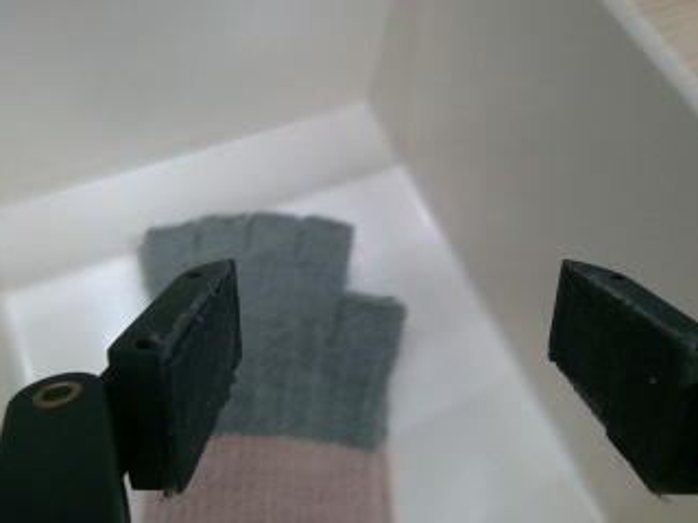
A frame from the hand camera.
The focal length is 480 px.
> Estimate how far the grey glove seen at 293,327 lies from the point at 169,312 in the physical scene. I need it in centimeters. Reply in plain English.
It comes to 13.2 centimeters.
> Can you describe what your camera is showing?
Two black gripper fingers are above a knitted grey and pink glove lying inside a white container.
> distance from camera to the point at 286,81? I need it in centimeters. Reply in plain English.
Estimated at 24.6 centimeters.
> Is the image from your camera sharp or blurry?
Somewhat blurry
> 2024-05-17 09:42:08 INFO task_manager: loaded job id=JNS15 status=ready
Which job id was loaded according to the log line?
The loaded job id was JNS15.
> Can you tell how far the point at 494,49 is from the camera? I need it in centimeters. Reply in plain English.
19.1 centimeters, roughly.
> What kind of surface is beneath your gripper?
It is the smooth white bottom of what looks like a box or drawer with raised sides.
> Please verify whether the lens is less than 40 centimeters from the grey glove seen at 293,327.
Yep.
